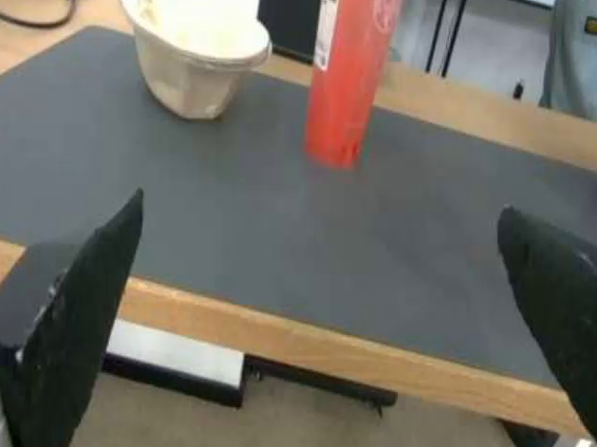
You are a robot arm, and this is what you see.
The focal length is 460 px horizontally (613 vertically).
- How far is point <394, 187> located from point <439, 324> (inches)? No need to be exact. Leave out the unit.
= 6
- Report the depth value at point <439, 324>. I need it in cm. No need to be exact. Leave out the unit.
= 31
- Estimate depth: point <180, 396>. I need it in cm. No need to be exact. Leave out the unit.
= 129
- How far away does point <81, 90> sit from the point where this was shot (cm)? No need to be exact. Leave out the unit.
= 43
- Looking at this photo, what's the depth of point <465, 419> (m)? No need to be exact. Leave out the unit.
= 1.51
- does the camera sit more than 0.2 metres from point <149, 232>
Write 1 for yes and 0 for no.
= 1
